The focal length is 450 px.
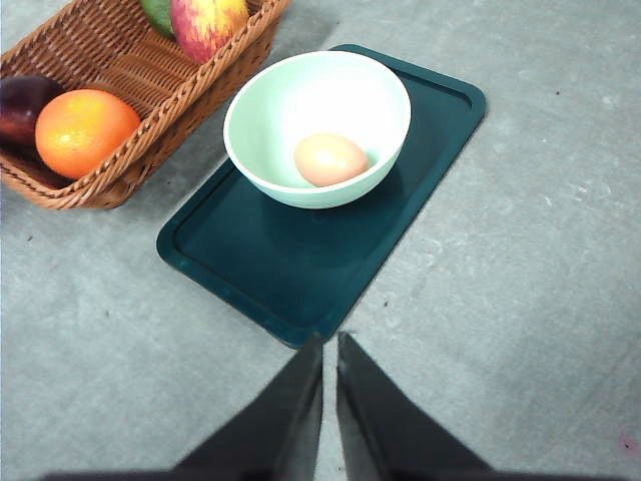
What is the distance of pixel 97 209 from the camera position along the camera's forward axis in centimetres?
38.7

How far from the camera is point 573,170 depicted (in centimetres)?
34.7

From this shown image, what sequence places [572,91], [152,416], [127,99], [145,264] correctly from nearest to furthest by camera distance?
[152,416]
[145,264]
[572,91]
[127,99]

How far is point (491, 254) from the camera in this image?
323 mm

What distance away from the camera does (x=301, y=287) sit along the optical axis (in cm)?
32.5

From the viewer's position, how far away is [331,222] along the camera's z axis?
349mm

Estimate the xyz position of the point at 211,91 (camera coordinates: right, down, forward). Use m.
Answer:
(-0.102, -0.128, 0.393)

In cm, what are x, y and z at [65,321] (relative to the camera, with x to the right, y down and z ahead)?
(-19.7, 6.1, 34.0)

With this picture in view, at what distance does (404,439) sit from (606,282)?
286mm

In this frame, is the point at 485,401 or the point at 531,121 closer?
the point at 485,401

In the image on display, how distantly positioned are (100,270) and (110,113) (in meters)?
0.122

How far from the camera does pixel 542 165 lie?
13.88 inches

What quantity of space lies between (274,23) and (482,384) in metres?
0.346

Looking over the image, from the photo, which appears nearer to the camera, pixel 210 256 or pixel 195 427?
pixel 195 427

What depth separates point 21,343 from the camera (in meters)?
0.335

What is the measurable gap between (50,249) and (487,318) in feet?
1.128

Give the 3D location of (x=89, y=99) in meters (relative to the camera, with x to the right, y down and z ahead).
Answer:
(-0.185, -0.108, 0.351)

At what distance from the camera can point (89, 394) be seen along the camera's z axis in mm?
310

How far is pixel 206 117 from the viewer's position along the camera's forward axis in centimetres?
41.9

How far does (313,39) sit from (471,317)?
31.8 centimetres

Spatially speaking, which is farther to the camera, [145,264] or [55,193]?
[145,264]

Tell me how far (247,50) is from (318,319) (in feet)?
0.810

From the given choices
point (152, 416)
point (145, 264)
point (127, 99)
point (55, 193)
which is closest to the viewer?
point (152, 416)
